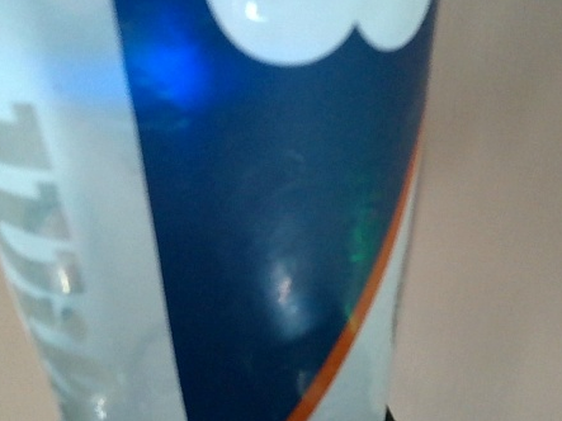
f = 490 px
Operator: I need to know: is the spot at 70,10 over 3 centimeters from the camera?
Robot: Yep
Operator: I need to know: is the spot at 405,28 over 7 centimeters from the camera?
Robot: Yep
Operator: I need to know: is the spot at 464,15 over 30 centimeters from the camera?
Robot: Nope
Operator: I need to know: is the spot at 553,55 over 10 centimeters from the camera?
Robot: Yep
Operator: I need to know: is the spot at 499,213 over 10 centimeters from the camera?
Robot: Yep
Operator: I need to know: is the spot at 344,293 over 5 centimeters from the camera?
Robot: Yep
